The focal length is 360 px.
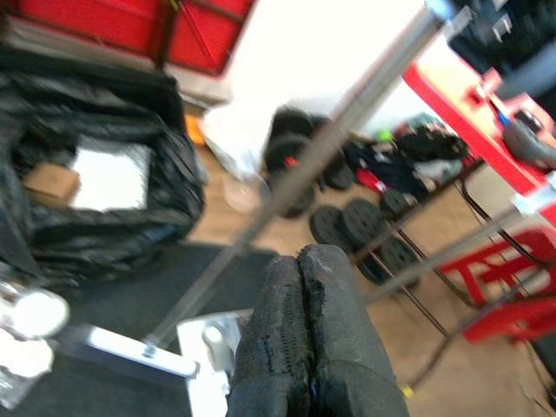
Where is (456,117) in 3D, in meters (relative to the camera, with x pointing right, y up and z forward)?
(0.328, 0.174, 0.666)

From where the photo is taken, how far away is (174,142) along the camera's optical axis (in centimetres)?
87.1

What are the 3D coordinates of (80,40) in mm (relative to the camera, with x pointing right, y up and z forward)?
(-589, 487, 1002)

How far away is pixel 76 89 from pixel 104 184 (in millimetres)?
224

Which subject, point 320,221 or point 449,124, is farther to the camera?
point 320,221

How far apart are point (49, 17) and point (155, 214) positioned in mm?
650

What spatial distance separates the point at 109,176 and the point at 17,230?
256 mm

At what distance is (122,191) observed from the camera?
0.845 meters

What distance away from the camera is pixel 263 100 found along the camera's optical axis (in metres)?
1.222

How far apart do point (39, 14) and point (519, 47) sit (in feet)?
3.809

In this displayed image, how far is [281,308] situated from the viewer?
71 millimetres

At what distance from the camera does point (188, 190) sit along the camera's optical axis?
86.2cm

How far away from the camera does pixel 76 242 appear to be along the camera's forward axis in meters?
0.744

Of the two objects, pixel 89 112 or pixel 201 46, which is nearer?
pixel 89 112

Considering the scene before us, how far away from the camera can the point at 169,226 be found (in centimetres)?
81.3

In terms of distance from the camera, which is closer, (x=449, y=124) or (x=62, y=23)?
(x=449, y=124)

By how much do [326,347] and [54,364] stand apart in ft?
2.750

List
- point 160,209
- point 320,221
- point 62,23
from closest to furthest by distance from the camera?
point 160,209 < point 62,23 < point 320,221

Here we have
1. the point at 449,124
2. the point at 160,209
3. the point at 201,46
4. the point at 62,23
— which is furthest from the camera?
the point at 201,46

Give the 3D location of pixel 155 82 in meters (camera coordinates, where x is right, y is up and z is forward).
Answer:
(-0.330, 0.326, 0.894)

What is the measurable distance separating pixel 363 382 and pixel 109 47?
122.3cm

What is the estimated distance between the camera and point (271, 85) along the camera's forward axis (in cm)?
121.8

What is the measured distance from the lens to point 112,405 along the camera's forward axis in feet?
2.337
